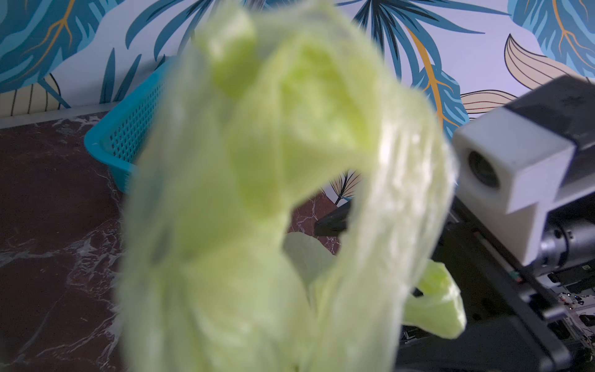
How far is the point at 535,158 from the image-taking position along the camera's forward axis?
7.1cm

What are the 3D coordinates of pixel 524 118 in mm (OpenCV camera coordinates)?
(87, -24, 80)

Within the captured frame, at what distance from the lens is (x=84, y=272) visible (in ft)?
0.882

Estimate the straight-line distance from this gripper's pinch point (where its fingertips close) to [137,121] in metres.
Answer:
0.414

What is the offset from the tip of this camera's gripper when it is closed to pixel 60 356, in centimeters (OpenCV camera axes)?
(-25.3, 12.1, 12.7)

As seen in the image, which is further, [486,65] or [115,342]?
[486,65]

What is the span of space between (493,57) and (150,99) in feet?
2.458

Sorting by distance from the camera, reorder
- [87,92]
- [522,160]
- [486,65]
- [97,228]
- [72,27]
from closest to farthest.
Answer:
1. [522,160]
2. [97,228]
3. [72,27]
4. [87,92]
5. [486,65]

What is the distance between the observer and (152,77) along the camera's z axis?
1.296 feet

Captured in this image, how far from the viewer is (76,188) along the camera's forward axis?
0.314m

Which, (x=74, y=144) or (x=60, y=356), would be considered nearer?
(x=60, y=356)

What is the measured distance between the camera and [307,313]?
0.199 ft

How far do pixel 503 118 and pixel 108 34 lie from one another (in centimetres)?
55.9

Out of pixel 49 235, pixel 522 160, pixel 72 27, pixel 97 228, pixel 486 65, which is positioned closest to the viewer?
pixel 522 160

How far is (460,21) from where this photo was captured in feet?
1.562

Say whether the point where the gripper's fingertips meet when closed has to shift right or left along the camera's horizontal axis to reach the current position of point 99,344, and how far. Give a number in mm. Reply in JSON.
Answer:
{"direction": "left", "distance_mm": 231}

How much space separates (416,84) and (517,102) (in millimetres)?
567

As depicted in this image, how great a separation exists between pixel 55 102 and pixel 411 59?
763 mm

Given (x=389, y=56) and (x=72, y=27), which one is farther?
(x=389, y=56)

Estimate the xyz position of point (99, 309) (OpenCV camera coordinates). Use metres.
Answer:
(-0.246, 0.144, 0.258)

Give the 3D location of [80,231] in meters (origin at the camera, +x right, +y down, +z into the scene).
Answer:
(-0.302, 0.060, 0.290)

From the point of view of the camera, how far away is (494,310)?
112mm

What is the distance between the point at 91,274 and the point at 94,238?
4.9 cm

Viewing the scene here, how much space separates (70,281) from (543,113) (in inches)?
17.12

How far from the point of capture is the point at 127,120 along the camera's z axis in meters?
0.329

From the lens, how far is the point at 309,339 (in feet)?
0.219

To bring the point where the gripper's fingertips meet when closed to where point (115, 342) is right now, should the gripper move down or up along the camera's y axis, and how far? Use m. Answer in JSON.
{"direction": "down", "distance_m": 0.127}
